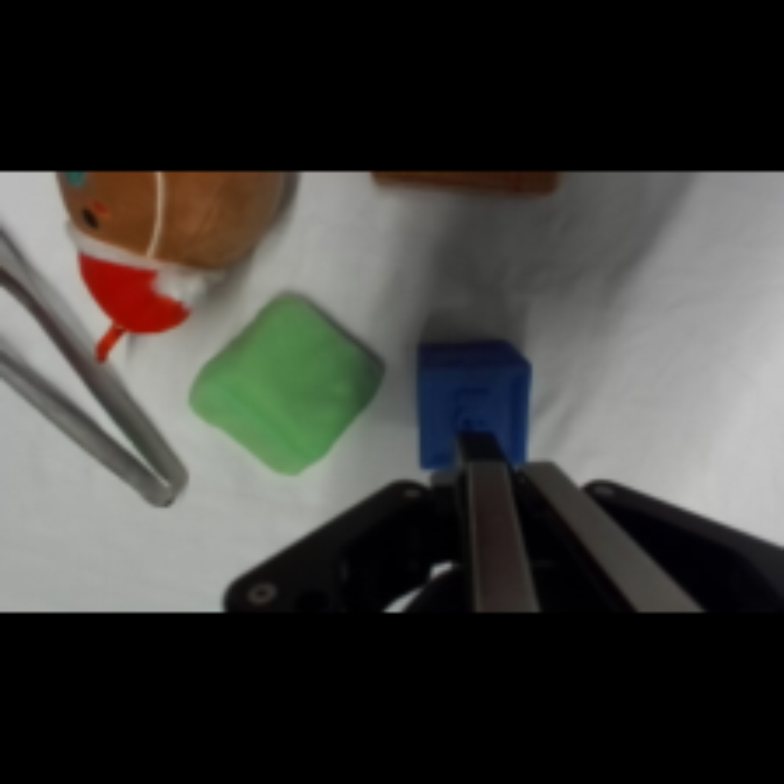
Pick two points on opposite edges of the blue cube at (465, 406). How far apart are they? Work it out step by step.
Real size ~ 5.5 cm
Opposite edges: (418, 406), (526, 406)
Apparent size = 526 - 418 = 108 px
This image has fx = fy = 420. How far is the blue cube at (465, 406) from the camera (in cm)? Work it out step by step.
Distance from the camera = focal length * real size / apparent size = 420 * 5.5 / 108 = 21.4 cm
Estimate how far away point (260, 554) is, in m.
0.313
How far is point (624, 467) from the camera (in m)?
0.280
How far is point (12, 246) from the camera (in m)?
0.246
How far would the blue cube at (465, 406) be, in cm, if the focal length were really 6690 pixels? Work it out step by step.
Distance from the camera = focal length * real size / apparent size = 6690 * 5.5 / 108 = 340.7 cm
